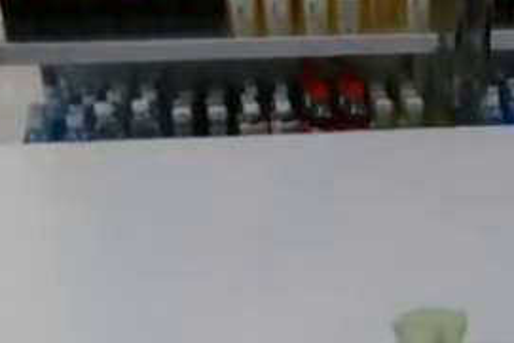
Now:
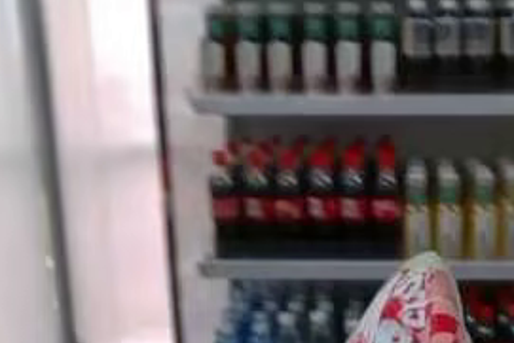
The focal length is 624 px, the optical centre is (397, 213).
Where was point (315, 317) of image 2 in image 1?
[137, 106]
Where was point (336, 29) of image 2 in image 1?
out of view
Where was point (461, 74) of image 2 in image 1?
out of view
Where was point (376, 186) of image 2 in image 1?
out of view
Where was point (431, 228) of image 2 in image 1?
out of view
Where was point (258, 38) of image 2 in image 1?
out of view
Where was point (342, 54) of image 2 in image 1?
out of view
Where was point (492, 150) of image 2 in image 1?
out of view
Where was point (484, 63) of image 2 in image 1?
out of view
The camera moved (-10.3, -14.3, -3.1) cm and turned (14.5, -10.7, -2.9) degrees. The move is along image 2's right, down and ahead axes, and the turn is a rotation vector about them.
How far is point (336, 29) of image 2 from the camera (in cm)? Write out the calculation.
Same point in image 1: out of view, so can't triangulate
Depth ≈ 134.3 cm
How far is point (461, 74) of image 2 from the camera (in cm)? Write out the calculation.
Same point in image 1: out of view, so can't triangulate
Depth ≈ 136.8 cm
